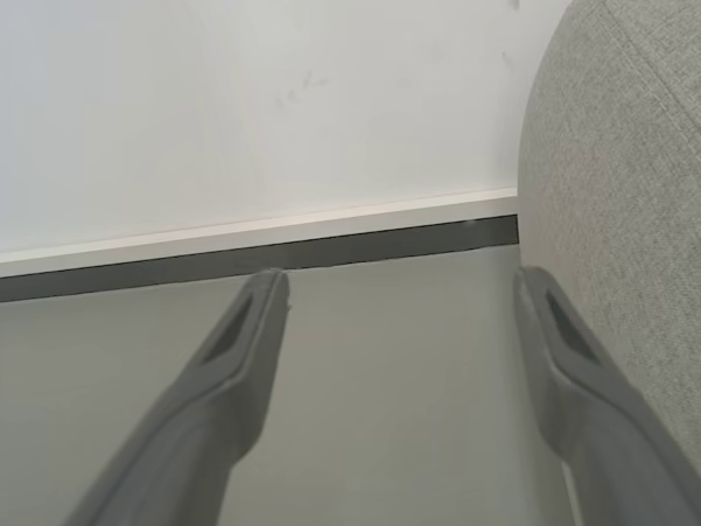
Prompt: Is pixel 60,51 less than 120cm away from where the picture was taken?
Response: yes

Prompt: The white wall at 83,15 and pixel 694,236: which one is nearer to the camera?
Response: pixel 694,236

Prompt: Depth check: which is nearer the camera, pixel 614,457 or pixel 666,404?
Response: pixel 614,457

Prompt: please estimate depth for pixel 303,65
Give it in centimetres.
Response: about 46.0cm

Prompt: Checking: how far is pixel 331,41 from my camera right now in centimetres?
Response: about 44.1cm

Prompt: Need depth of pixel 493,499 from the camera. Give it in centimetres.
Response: about 40.0cm

